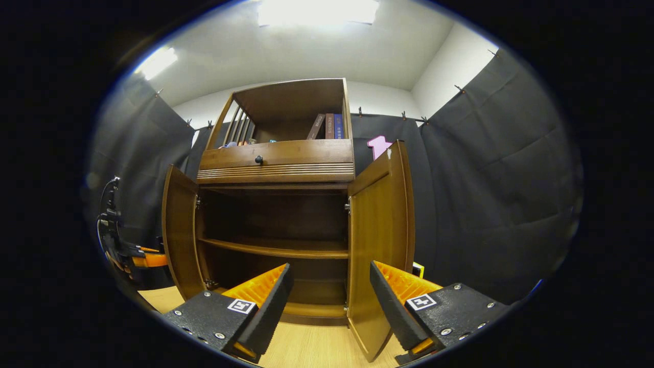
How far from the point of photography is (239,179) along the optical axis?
457mm

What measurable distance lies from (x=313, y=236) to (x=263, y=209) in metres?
0.306

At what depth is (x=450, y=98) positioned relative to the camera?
1.165m

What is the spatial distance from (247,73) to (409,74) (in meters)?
2.433

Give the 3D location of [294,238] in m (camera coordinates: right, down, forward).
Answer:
(-0.172, 0.295, 0.780)

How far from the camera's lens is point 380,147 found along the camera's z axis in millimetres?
1071

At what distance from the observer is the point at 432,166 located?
1052 mm

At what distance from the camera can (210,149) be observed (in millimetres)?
512

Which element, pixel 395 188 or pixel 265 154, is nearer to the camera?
pixel 395 188

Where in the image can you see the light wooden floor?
(306, 350)

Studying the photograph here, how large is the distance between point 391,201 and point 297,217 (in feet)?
2.218

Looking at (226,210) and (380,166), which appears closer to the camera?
(380,166)

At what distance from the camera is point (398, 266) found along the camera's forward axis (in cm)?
15.8

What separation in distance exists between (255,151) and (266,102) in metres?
0.493

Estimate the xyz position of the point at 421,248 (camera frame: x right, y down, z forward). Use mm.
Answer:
(613, 457, 886)

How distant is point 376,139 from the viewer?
1088 millimetres

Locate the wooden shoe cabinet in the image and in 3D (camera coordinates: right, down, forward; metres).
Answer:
(276,163), at (-0.156, -0.080, 0.463)

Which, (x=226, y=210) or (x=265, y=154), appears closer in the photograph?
(x=265, y=154)

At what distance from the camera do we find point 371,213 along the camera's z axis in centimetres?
27.2
